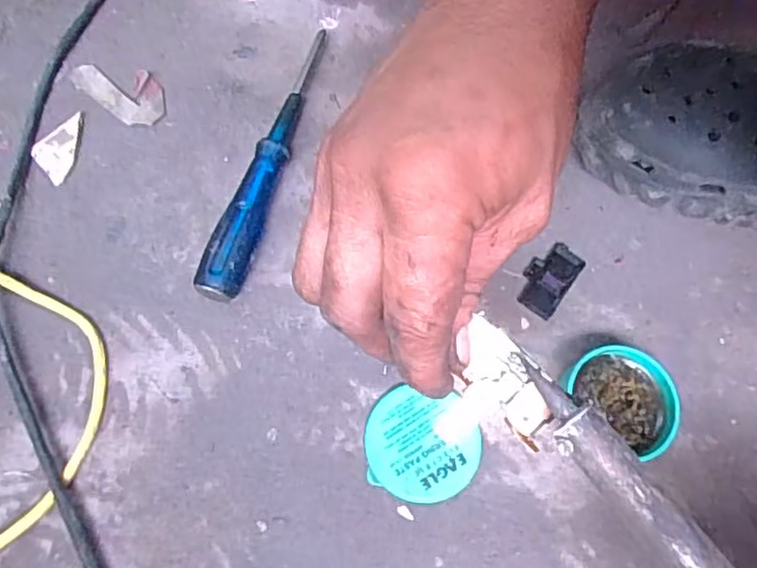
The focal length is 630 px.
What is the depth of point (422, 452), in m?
0.347
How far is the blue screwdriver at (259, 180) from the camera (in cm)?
40.2
